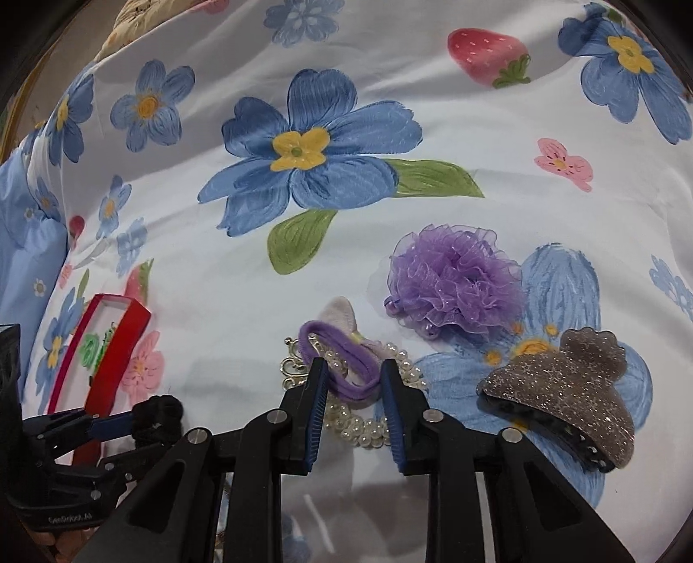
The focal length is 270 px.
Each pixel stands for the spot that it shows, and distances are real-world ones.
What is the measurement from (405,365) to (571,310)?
0.111 m

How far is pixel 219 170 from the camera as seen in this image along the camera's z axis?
0.309 m

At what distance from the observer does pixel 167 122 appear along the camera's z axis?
0.900 feet

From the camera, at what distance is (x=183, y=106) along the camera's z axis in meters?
0.265

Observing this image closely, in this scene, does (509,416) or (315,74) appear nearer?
(509,416)

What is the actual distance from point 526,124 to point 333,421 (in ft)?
1.181

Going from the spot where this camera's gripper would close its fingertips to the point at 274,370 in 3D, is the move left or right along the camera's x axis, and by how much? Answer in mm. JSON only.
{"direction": "left", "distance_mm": 48}

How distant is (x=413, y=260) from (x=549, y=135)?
0.273 m

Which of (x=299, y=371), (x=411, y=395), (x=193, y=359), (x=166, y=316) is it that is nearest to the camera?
(x=411, y=395)

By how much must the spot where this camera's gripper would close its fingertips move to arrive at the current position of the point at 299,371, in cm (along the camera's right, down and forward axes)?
(-3.1, 0.6, 1.7)

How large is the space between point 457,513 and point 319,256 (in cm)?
17.5

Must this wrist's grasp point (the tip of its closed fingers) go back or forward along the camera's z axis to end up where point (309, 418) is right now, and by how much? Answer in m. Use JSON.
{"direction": "back", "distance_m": 0.049}

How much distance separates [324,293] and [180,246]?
201mm

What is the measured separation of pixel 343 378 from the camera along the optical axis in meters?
0.127

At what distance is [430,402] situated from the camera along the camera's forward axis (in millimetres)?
122

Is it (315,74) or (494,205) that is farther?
(315,74)

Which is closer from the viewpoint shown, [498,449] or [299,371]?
[498,449]

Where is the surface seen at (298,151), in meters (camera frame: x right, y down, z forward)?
(-0.065, -0.176, 0.285)

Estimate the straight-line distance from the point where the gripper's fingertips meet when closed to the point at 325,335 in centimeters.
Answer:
2.4

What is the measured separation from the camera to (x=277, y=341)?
0.163 meters

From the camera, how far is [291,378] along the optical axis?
14.5cm

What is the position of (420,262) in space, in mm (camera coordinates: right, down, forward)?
(37, -19, 141)

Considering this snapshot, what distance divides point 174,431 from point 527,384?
8.10 inches

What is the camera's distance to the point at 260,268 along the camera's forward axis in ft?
0.653

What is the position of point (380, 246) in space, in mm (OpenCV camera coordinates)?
(20, -36, 186)

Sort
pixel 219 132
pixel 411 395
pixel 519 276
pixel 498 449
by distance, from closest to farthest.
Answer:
pixel 498 449 < pixel 411 395 < pixel 519 276 < pixel 219 132

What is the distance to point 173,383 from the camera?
6.46 inches
